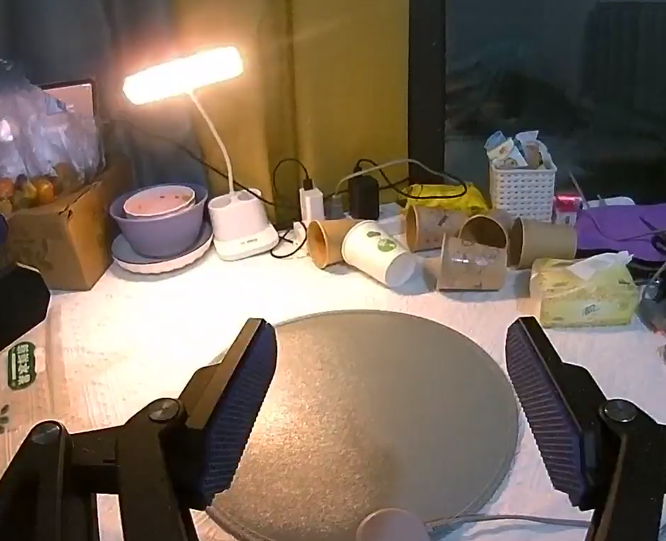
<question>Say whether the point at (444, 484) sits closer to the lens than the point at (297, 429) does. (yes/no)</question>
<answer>yes</answer>
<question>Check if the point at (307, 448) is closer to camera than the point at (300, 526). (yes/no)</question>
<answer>no</answer>
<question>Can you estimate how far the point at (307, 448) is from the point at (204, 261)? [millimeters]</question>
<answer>about 398 mm</answer>
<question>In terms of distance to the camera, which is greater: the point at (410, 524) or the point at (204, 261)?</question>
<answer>the point at (204, 261)</answer>
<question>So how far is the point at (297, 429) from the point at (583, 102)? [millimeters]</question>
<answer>about 828 mm</answer>
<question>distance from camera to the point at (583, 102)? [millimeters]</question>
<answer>about 747 mm</answer>
